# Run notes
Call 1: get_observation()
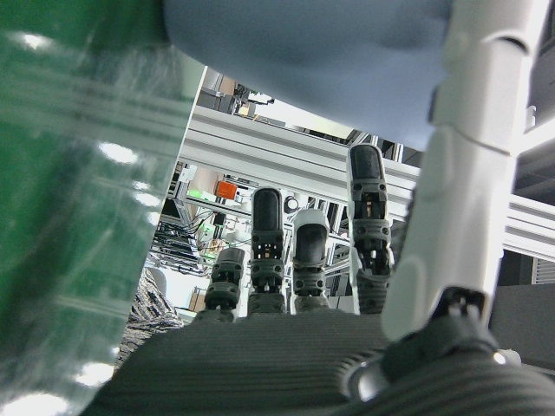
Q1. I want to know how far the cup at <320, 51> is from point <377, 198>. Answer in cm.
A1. Around 9.0 cm

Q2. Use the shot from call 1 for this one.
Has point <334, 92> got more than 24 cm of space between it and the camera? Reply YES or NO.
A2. NO

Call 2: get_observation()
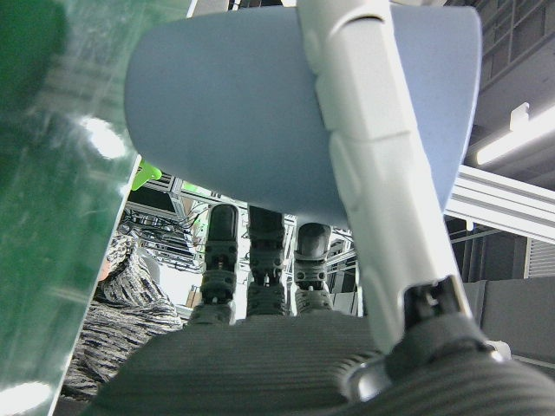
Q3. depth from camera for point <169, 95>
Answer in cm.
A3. Around 14.0 cm

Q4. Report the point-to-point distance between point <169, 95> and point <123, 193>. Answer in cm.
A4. Around 11.0 cm

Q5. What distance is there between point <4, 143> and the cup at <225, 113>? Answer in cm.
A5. Around 6.4 cm

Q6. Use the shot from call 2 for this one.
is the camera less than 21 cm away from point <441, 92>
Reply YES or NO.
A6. YES

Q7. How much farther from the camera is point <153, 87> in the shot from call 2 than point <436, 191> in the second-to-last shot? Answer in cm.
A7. 6.2 cm

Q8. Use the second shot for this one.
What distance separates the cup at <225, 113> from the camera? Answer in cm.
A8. Around 13.2 cm

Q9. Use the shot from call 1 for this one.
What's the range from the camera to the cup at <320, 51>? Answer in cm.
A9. Around 13.7 cm

